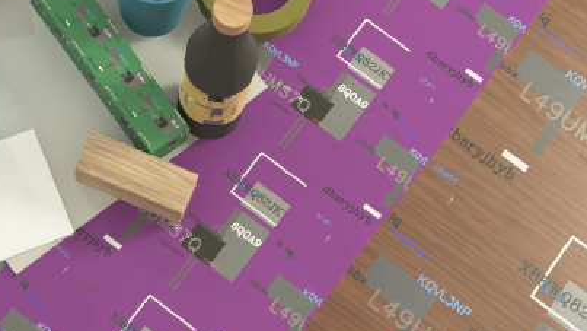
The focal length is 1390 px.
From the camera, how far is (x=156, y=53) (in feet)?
4.201

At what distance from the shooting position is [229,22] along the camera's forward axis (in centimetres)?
104.9

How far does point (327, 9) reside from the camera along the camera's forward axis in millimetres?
1318

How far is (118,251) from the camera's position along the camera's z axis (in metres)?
1.225

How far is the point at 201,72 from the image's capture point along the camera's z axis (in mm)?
1125

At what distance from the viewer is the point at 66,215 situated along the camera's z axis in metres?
1.218

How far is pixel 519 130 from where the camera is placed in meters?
1.968
